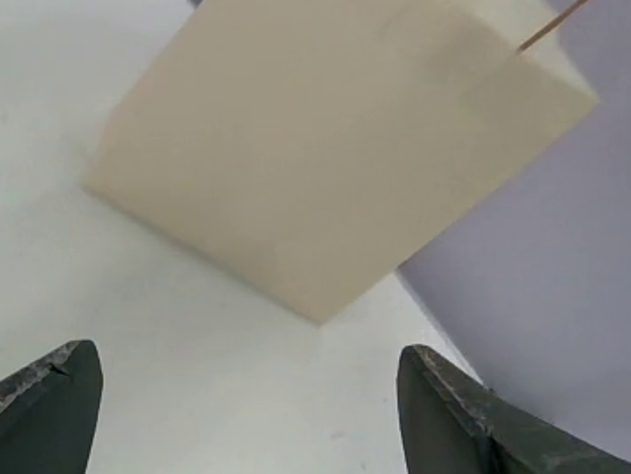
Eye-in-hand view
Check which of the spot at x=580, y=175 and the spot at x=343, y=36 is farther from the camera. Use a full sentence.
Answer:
Comparing how far the spot at x=580, y=175 and the spot at x=343, y=36 are from the camera, the farther is the spot at x=580, y=175.
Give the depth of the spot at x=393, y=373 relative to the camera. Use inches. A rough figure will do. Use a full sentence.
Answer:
The spot at x=393, y=373 sits 28 inches from the camera.
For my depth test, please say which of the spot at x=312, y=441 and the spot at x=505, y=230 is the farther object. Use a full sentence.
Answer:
Out of the spot at x=312, y=441 and the spot at x=505, y=230, the one further from the camera is the spot at x=505, y=230.
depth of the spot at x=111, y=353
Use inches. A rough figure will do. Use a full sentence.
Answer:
Looking through the camera, the spot at x=111, y=353 is about 20 inches away.
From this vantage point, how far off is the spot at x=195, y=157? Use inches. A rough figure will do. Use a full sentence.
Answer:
The image puts the spot at x=195, y=157 at a depth of 21 inches.
